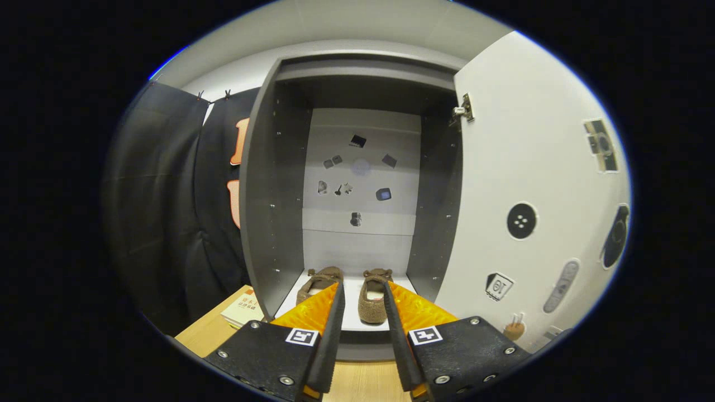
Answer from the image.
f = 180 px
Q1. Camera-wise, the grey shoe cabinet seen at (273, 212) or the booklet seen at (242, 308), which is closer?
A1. Between the grey shoe cabinet seen at (273, 212) and the booklet seen at (242, 308), the lens is nearest to the grey shoe cabinet.

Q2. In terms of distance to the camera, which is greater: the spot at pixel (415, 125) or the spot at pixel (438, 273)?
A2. Comparing the spot at pixel (415, 125) with the spot at pixel (438, 273), the object at greater depth is the spot at pixel (415, 125).

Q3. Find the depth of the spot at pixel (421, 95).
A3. From the viewpoint of this photo, the spot at pixel (421, 95) is 320 mm away.

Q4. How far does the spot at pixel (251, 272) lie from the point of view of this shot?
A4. From the viewpoint of this photo, the spot at pixel (251, 272) is 242 mm away.

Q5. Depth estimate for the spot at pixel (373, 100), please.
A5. The camera sees the spot at pixel (373, 100) at a depth of 412 mm.

